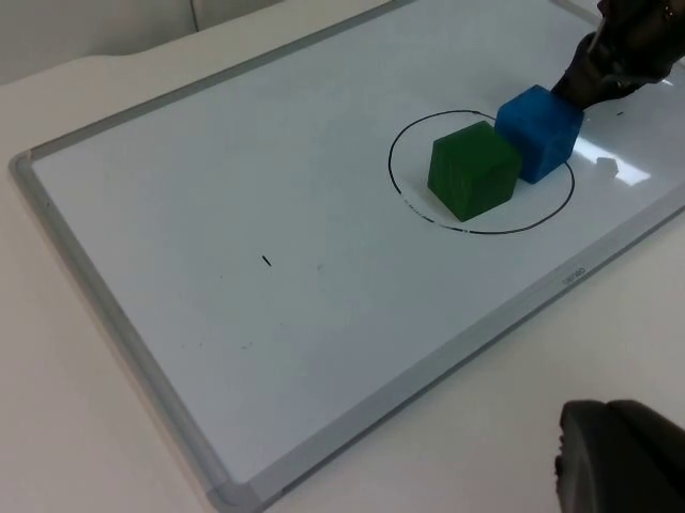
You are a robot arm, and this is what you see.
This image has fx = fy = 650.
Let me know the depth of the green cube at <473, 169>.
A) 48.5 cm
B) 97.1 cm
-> A
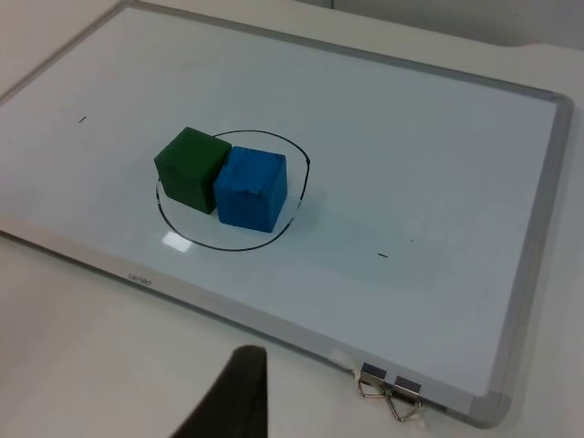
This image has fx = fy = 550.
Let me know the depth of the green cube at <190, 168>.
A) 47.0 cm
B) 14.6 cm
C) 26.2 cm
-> A
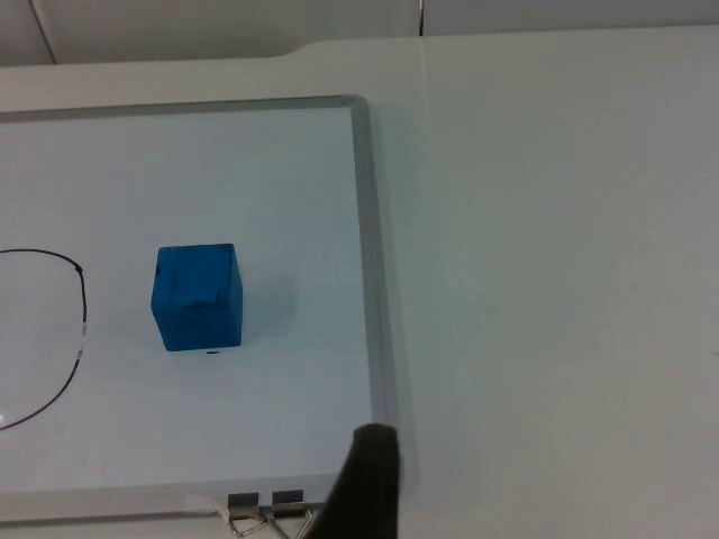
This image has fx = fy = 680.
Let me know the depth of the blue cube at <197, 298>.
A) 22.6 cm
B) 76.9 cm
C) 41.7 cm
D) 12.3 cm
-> C
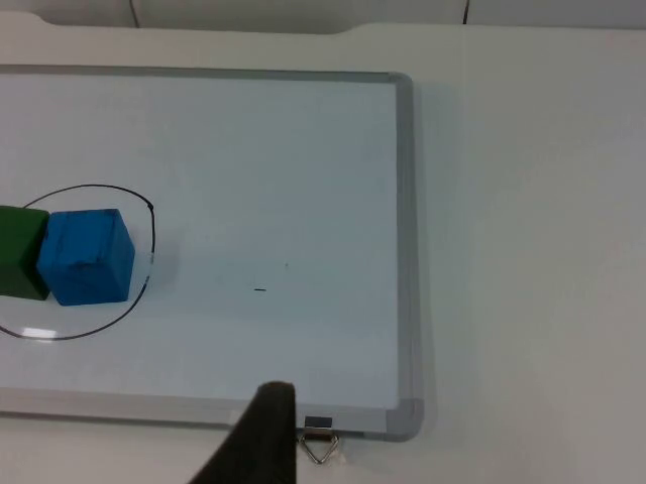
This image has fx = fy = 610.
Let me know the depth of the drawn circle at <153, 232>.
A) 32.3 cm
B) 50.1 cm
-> B
